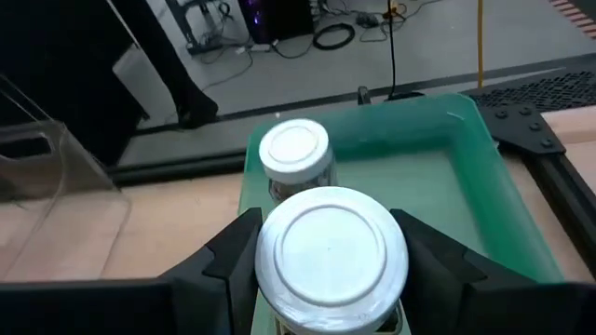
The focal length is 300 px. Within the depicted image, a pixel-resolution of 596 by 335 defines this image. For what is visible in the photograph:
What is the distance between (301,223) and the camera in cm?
9.4

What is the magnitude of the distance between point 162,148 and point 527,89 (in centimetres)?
169.0

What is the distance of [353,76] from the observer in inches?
70.54

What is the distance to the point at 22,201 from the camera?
1.262ft

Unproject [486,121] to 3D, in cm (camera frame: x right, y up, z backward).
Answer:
(17.3, 4.4, -27.6)

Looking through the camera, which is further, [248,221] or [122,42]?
[122,42]

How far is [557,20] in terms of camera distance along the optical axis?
1708 millimetres

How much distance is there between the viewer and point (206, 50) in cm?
243.6

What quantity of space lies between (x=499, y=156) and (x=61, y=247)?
0.42 meters

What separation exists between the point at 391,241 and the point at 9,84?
168.0 cm

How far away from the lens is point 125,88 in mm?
1826

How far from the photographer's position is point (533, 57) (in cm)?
155.9

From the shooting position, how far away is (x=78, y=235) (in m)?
0.33

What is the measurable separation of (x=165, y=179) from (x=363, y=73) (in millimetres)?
1648

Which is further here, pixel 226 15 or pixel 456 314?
pixel 226 15

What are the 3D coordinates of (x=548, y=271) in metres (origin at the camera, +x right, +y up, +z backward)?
(0.136, -0.056, -0.163)

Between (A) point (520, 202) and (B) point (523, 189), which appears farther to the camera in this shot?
(B) point (523, 189)

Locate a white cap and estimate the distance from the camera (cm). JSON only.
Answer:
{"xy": [331, 250], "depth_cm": 8.7}
